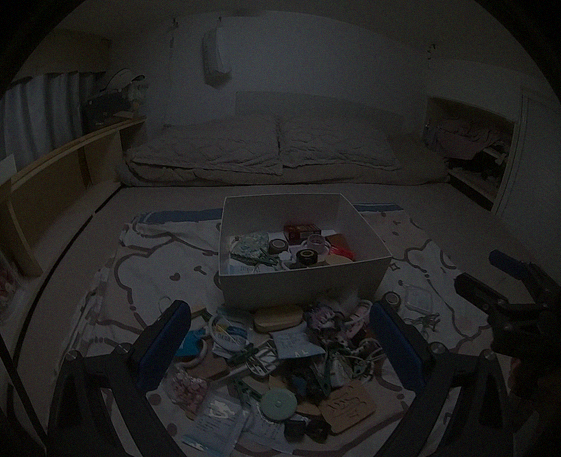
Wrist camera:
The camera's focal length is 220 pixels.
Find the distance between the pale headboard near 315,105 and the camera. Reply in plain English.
The depth is 1097mm.
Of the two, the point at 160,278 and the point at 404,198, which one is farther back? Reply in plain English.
The point at 404,198 is further away.
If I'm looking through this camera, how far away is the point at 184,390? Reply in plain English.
Looks like 221mm.
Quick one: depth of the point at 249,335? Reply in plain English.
Its depth is about 334mm.
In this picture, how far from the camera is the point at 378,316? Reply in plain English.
It's about 95mm away.
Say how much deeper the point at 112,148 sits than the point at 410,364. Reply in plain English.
It's 667mm deeper.
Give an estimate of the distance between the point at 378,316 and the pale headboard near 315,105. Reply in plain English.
1325mm or so.
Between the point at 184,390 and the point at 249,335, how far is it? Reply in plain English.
Roughly 146mm in a straight line.
